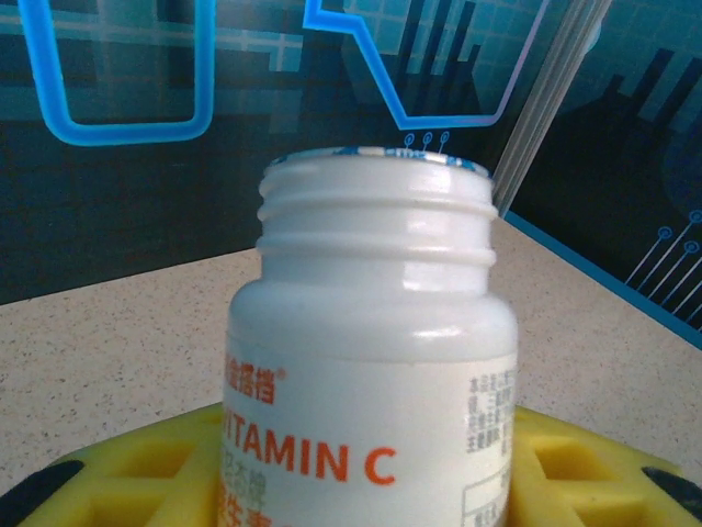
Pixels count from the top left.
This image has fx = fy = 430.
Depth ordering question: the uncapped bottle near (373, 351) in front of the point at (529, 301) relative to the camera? Yes
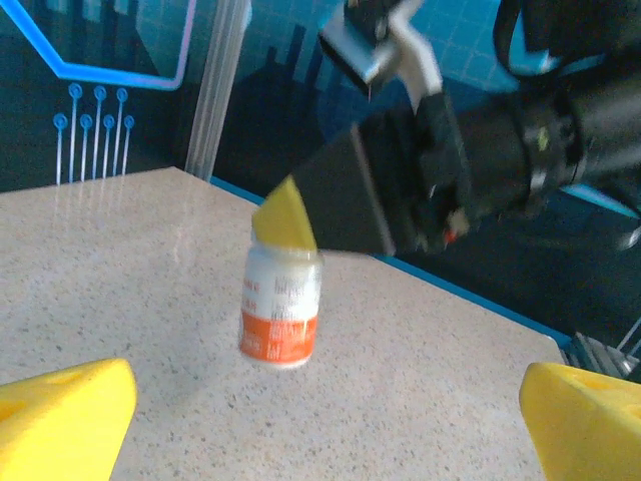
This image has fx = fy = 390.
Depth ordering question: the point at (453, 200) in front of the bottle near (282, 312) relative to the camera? Yes
